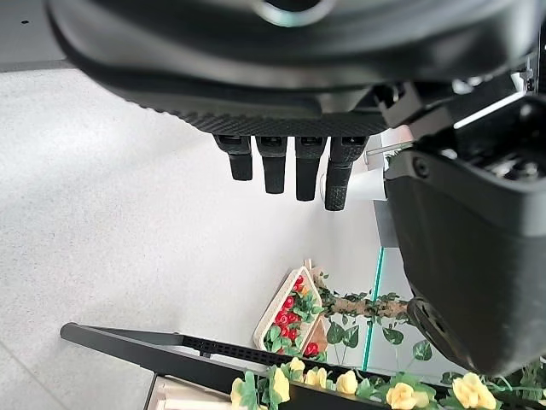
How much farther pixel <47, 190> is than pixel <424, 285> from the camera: 48.0 cm.
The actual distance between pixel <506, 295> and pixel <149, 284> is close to 82.4 cm.
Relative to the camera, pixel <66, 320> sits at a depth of 55.7 cm.
